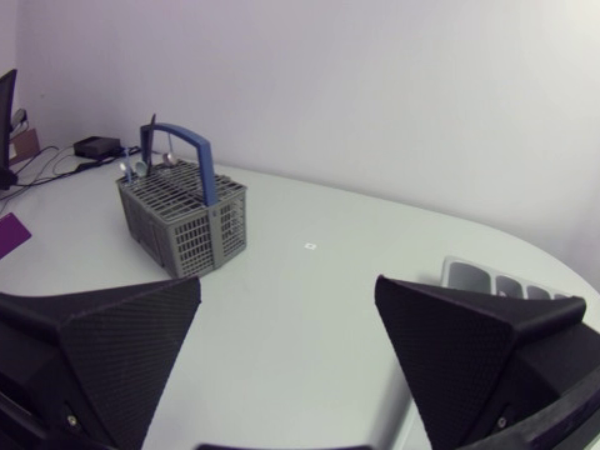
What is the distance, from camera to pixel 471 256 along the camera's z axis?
1.650ft

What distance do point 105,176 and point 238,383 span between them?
0.783m

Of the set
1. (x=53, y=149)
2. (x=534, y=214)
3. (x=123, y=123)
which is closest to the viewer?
(x=534, y=214)

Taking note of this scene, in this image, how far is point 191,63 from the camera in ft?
2.326

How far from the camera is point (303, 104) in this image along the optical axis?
67.2 cm

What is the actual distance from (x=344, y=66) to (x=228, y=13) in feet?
1.182

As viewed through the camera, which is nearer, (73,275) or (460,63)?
(73,275)

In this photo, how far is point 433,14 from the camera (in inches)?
17.64

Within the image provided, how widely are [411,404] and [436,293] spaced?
0.235 m

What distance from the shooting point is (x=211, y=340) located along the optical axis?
1.078ft

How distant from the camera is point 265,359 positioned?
314mm

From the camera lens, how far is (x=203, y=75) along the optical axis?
28.31 inches

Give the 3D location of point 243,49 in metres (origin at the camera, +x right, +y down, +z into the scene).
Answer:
(-0.149, -0.466, 0.642)

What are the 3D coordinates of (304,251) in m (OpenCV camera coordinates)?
(0.008, 0.047, 0.500)

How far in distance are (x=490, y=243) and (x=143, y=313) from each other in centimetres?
68.3

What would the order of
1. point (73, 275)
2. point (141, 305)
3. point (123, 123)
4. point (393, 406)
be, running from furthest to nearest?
point (123, 123)
point (73, 275)
point (393, 406)
point (141, 305)

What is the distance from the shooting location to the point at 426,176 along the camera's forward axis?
64.8 centimetres

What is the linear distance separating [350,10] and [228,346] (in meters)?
0.701

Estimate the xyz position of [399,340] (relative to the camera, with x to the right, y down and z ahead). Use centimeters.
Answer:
(3.1, 3.6, 8.0)

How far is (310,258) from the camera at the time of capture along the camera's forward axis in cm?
48.7

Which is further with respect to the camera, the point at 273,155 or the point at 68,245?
the point at 273,155

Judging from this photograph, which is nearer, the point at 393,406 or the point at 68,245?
the point at 393,406

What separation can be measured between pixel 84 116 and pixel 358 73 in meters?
1.272
